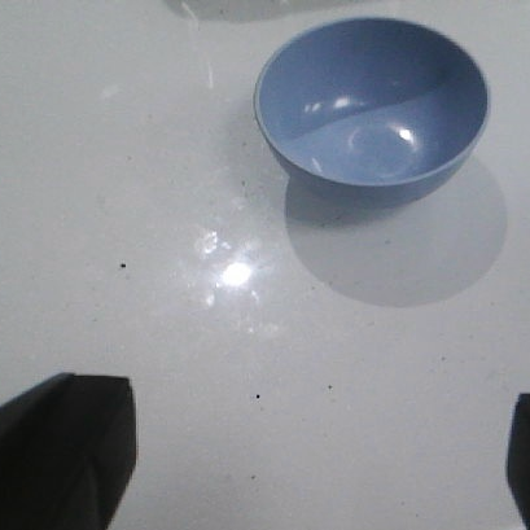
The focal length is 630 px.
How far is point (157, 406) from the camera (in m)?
0.333
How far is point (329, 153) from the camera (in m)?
0.412
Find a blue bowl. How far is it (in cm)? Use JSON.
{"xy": [372, 104], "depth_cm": 42.4}
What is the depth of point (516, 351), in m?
0.343
